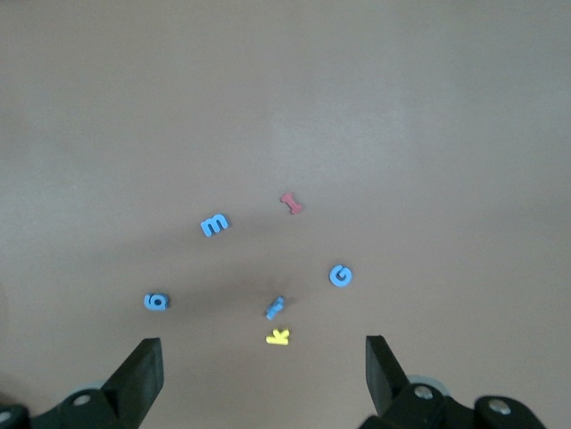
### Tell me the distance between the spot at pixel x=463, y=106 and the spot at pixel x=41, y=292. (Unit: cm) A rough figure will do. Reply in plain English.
The segment joining the spot at pixel x=463, y=106 and the spot at pixel x=41, y=292 has a length of 71 cm.

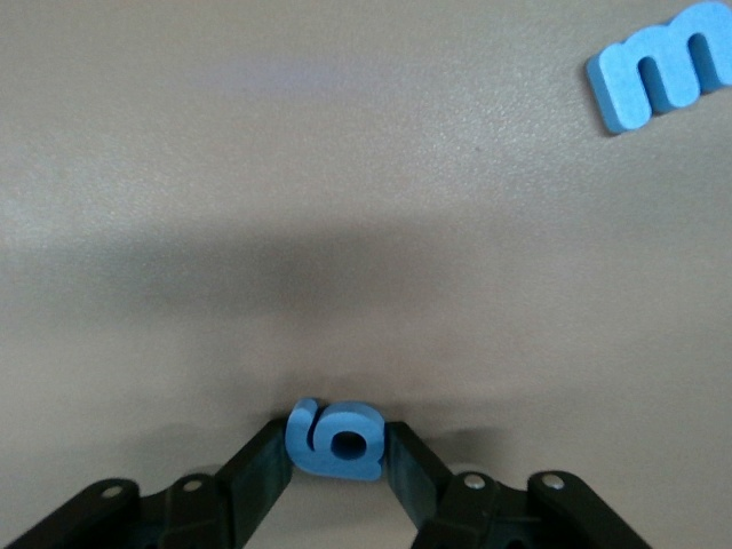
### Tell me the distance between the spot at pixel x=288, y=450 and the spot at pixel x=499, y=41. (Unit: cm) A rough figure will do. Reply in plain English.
The segment joining the spot at pixel x=288, y=450 and the spot at pixel x=499, y=41 has a length of 14 cm.

